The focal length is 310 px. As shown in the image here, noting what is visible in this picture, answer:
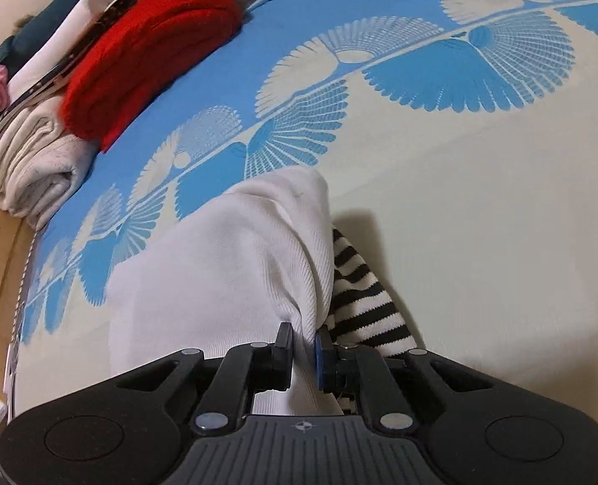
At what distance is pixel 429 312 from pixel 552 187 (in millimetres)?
128

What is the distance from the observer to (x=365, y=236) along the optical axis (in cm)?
23.2

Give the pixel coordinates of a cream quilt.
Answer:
(36, 164)

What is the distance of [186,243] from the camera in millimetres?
174

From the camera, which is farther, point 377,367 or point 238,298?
point 238,298

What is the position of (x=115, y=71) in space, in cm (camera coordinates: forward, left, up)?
(60.5, 46.2, 43.8)

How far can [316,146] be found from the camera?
30.5 cm

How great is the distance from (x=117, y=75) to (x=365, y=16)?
615 mm

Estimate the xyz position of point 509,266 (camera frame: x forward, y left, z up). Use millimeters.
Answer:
(164, -132, -14)

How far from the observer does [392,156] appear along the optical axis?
25.0 centimetres

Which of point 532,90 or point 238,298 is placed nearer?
point 238,298

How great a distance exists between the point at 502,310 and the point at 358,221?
12.7cm

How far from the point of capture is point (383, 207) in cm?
23.4

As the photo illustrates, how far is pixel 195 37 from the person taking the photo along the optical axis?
0.61 m

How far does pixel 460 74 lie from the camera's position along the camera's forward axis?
0.811ft

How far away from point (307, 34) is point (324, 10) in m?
0.09

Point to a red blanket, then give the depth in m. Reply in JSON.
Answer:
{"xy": [149, 47], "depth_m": 0.587}

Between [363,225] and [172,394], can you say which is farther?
[363,225]

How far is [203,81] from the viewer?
0.58 metres
